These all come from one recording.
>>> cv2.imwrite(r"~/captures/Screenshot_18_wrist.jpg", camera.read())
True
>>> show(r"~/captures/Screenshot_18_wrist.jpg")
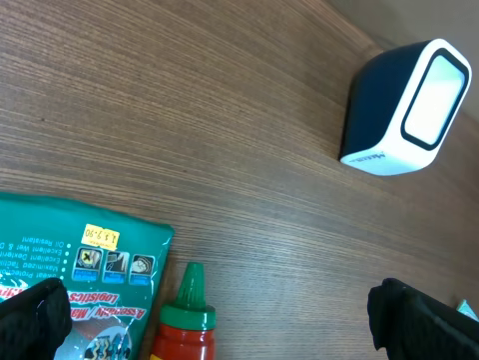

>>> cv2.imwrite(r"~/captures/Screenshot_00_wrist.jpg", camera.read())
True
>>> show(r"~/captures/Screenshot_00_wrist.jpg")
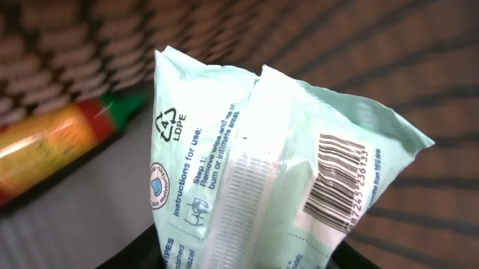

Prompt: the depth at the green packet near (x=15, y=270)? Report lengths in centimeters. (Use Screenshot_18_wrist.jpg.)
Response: 17.3

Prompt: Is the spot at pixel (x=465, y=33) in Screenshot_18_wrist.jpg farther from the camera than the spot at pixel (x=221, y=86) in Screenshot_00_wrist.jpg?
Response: yes

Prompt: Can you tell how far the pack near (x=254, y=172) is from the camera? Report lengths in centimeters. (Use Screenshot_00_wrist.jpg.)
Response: 6.4

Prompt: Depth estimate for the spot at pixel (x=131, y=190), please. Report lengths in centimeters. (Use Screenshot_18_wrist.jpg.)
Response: 22.7

